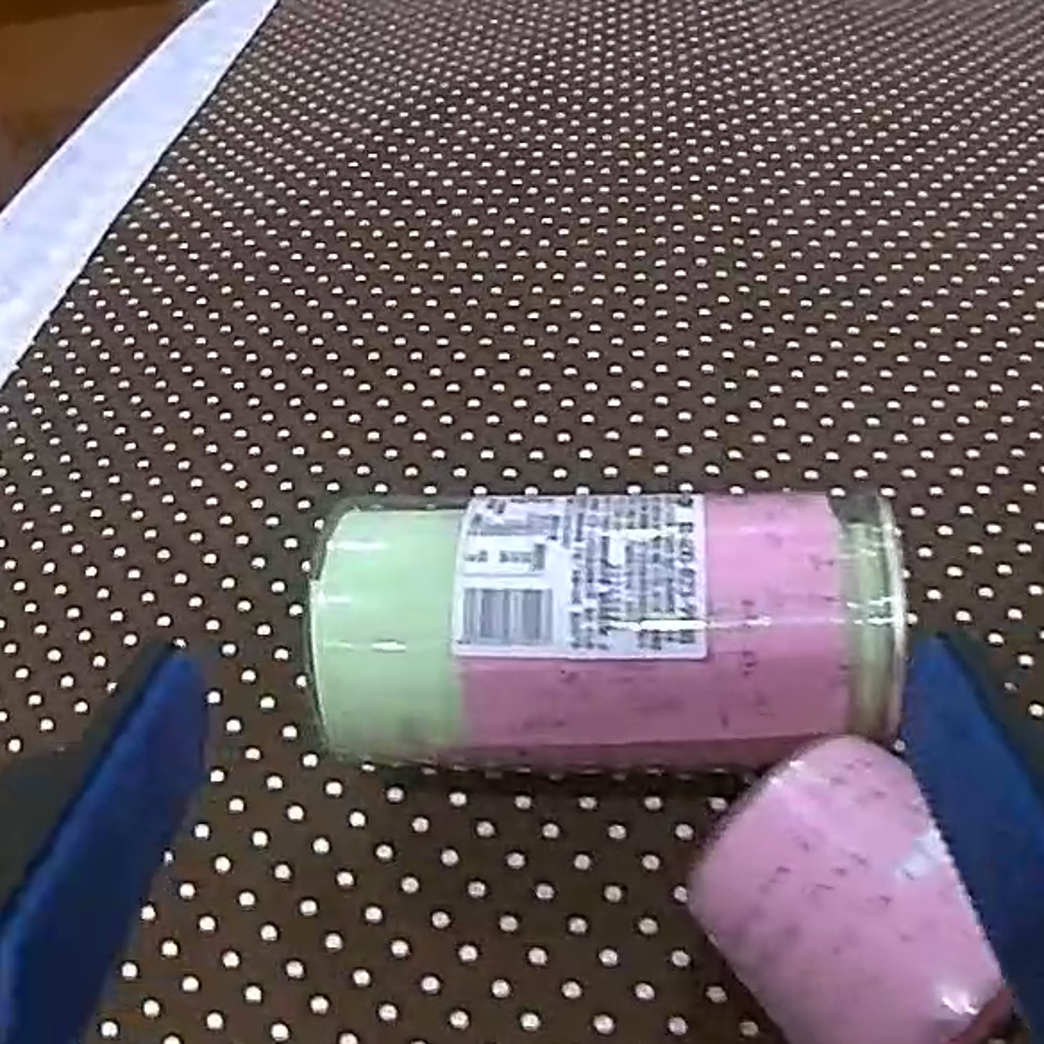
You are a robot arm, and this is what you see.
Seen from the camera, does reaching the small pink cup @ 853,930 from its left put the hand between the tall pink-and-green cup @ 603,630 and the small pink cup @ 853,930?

Yes

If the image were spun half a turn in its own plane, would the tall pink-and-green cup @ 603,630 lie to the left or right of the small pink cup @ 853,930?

Right

